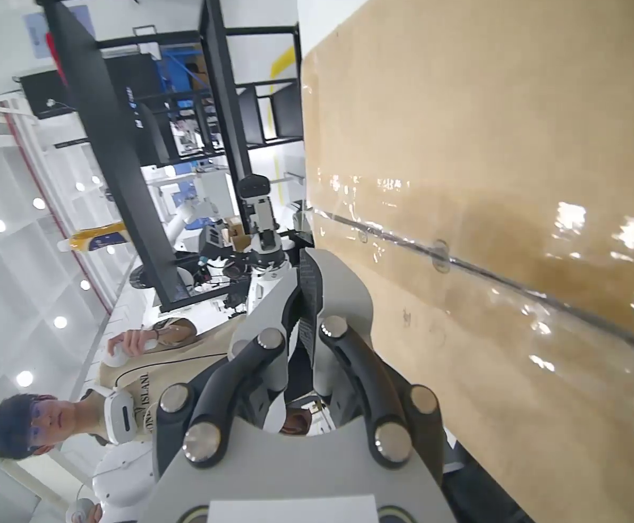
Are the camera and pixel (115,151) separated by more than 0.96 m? no
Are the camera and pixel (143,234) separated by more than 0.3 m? yes
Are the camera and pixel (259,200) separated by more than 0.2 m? yes
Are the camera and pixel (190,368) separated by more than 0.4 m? yes
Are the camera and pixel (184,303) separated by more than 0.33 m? yes
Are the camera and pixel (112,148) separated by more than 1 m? no
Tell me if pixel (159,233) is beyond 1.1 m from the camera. no
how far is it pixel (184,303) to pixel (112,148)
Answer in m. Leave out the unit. 0.467
